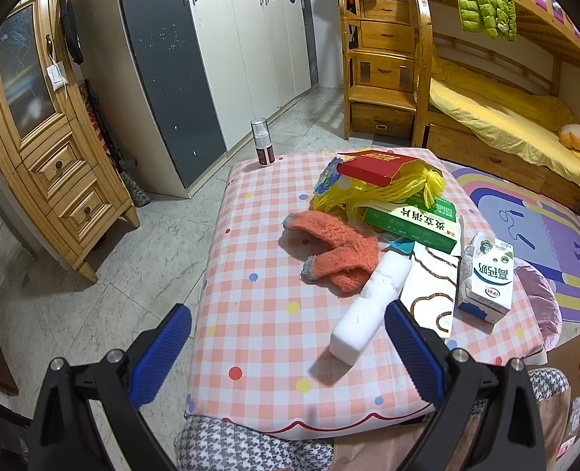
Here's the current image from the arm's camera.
| range to the spot at pixel (260, 261) (cm) | 31.5 |
| proximity winner the spot at pixel (432, 190) vs the spot at pixel (383, 417) | spot at pixel (383, 417) |
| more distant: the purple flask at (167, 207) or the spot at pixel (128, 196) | not in frame |
| camera-to-table at (257, 308) distance (cm) | 26.8 |
